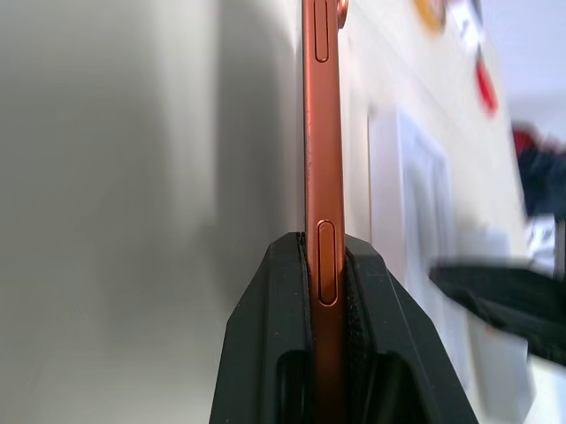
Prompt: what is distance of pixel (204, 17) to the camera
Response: 12.7cm

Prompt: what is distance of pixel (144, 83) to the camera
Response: 10.4cm

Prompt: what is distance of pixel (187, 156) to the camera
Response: 11.1cm

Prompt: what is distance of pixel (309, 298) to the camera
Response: 7.2cm

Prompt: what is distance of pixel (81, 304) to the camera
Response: 8.3cm

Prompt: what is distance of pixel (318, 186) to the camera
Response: 7.8cm

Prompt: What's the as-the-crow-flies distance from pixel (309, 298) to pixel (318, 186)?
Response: 2.4cm

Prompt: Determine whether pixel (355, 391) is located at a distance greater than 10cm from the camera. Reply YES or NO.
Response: NO

